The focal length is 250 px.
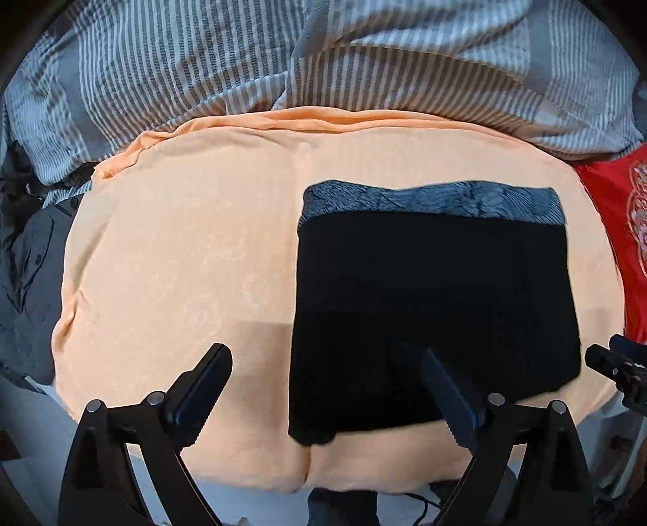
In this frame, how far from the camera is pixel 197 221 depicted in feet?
0.878

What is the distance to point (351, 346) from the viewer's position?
15.8 cm

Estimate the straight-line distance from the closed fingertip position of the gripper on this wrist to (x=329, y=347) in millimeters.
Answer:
32

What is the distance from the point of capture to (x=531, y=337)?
14.4cm

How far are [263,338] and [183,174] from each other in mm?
253

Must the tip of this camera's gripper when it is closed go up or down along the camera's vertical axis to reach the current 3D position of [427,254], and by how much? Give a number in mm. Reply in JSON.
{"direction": "up", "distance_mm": 51}

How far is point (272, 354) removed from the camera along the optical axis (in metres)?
0.232

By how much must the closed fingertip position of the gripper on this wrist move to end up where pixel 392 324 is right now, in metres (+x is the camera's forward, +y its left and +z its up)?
(0.028, -0.045, 0.003)

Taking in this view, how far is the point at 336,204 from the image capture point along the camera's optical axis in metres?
0.188

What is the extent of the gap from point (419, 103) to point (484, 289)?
0.292m

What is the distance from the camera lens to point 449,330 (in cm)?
15.4

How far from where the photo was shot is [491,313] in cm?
15.3

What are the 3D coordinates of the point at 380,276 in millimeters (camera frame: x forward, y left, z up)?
(167, -38, 0)

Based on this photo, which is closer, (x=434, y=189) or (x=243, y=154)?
(x=434, y=189)

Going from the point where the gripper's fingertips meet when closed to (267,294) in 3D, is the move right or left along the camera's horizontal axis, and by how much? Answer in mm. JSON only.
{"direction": "left", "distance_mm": 59}

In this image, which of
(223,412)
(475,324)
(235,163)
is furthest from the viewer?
(235,163)

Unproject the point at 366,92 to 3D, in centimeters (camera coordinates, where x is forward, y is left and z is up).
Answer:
(27.4, -5.7, 25.5)

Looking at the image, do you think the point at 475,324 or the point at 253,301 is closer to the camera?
the point at 475,324

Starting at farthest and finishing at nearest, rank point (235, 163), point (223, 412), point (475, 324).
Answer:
point (235, 163) > point (223, 412) > point (475, 324)

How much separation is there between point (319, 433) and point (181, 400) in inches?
4.71

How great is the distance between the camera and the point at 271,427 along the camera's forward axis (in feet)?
0.707

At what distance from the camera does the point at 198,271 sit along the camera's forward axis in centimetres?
24.9

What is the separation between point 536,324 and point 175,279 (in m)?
0.357

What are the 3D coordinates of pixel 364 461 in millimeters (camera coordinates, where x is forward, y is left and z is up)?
(204, -40, -192)

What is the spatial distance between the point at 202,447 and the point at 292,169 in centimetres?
35.9

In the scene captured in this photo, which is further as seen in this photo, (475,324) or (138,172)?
(138,172)

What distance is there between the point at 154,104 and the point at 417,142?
397mm
